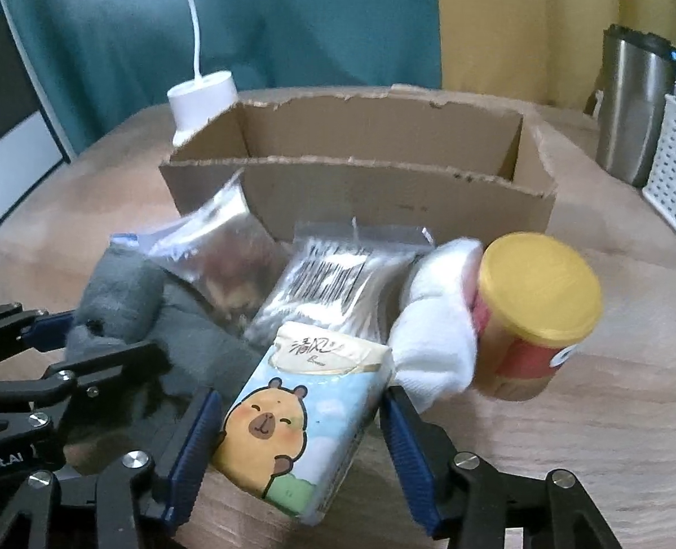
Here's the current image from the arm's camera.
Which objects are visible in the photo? The photo shows a cardboard box, a tissue pack, clear plastic bags, a grey fabric item, a rolled white sock, a yellow-lidded can, a metal tumbler and a robotic gripper.
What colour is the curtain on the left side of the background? The curtain on the left side is teal.
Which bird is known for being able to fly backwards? The hummingbird.
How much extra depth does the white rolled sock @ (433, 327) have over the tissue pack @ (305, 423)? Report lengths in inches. Roughly 1.6 inches farther from the camera.
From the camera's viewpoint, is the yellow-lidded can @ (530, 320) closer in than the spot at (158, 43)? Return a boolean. True
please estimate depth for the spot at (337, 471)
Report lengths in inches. 3.6 inches.
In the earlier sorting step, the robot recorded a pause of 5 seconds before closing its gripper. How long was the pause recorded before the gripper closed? 5 seconds.
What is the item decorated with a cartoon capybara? A pack of tissues.
